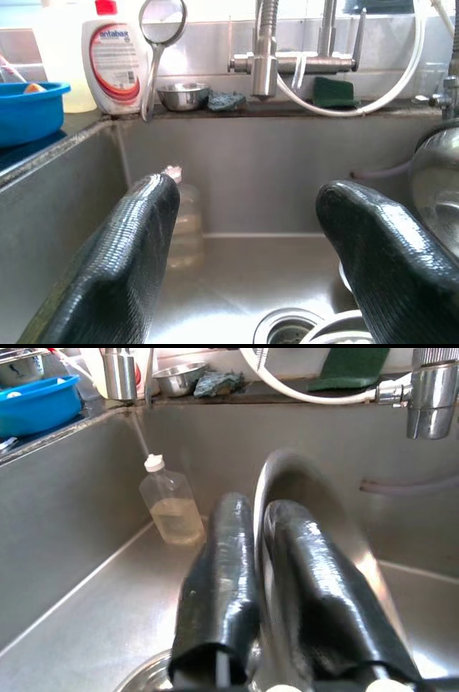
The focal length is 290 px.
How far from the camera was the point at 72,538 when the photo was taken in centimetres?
44.8

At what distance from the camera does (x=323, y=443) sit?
33.9 centimetres

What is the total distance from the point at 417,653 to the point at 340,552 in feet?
1.033

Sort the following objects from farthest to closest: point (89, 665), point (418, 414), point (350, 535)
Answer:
point (89, 665) > point (350, 535) > point (418, 414)

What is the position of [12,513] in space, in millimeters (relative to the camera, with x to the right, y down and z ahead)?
(-285, 0, 373)

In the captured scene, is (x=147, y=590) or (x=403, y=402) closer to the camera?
(x=403, y=402)

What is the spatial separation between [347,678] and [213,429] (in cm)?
39.1

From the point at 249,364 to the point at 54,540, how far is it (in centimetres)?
36.7

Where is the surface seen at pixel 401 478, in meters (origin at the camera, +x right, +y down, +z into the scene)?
(0.189, -0.039, 0.313)

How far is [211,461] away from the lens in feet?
1.494

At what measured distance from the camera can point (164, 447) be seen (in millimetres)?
493

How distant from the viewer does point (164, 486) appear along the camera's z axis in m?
0.448

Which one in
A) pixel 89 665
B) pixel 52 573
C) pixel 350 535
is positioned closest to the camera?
pixel 350 535

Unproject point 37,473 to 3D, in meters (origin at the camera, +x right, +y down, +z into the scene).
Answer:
(-0.263, -0.055, 0.390)

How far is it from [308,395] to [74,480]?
0.351 meters

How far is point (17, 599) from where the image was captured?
0.404 meters

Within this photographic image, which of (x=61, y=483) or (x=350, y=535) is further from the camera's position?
(x=61, y=483)

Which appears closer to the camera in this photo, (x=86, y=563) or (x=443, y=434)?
(x=443, y=434)

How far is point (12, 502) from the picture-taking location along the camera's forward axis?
373 millimetres

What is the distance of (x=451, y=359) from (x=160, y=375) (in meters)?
0.389

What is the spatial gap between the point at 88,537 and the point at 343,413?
417mm

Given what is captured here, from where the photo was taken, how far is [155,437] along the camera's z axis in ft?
1.609

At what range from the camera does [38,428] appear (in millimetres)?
416
